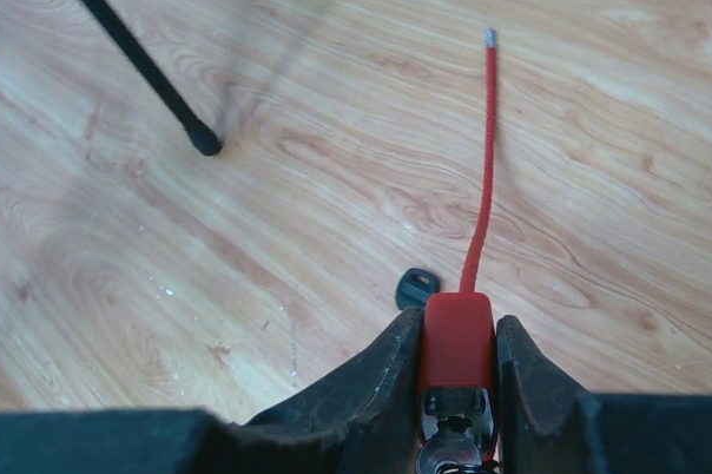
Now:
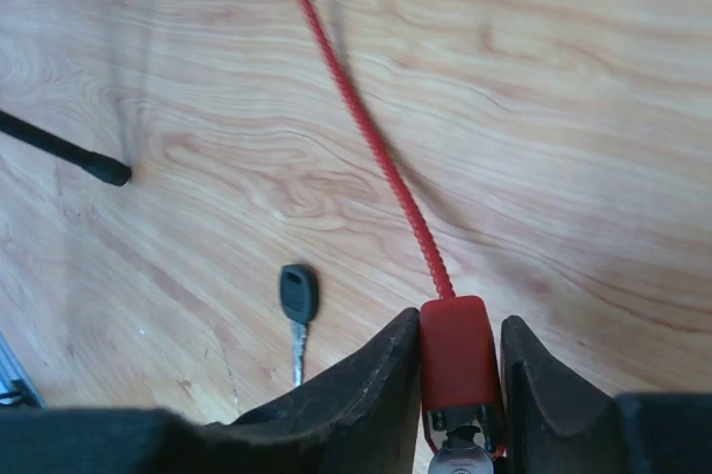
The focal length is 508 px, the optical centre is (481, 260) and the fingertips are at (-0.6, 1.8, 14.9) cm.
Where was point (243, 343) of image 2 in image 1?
[323, 323]
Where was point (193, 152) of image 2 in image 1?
[320, 154]
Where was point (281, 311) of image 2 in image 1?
[388, 304]
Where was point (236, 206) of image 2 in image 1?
[359, 209]
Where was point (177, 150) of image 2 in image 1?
[297, 146]
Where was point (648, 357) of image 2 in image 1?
out of view
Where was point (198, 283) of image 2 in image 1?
[279, 262]
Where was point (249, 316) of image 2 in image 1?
[340, 301]
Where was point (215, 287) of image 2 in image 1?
[303, 269]
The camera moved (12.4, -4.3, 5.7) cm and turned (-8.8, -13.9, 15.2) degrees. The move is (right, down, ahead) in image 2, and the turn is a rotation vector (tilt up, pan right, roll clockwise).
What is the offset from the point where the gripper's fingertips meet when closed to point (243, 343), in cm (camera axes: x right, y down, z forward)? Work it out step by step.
Same point in image 1: (323, 323)
Lens distortion: small
With the camera's turn undone = (323, 323) rotated by (8.8, 13.9, -15.2) degrees = (461, 266)
Parallax in x = 461 - 243 = 218 px
Pixels from centre = 461 - 481 = -20 px
Depth = (focal length · move right - pixels from centre · move ahead) / parallax = (508 · 12.4 - (-20) · 5.7) / 218 = (6299.2 - (-114)) / 218 = 6413.2 / 218 = 29.4 cm
Right of the camera ≈ -13.9 cm
Down from the camera ≈ 4.9 cm
Offset = (right, down, depth) - fingertips = (-13.9, 4.9, 29.4) - (-0.6, 1.8, 14.9) = (-13.3, 3.1, 14.5) cm
If I closed now, would that point be between the fingertips? no
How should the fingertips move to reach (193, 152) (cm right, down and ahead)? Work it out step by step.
Same point in image 1: (320, 154)
Lens distortion: small
With the camera's turn undone = (320, 154) rotated by (8.8, 13.9, -15.2) degrees = (412, 108)
Parallax in x = 412 - 193 = 219 px
Pixels from centre = 412 - 481 = -69 px
Depth = (focal length · move right - pixels from centre · move ahead) / parallax = (508 · 12.4 - (-69) · 5.7) / 219 = (6299.2 - (-393.3)) / 219 = 6692.5 / 219 = 30.6 cm
Right of the camera ≈ -17.6 cm
Down from the camera ≈ -6.5 cm
Offset = (right, down, depth) - fingertips = (-17.6, -6.5, 30.6) - (-0.6, 1.8, 14.9) = (-17.0, -8.3, 15.7) cm
If I closed now, would that point be between the fingertips? no
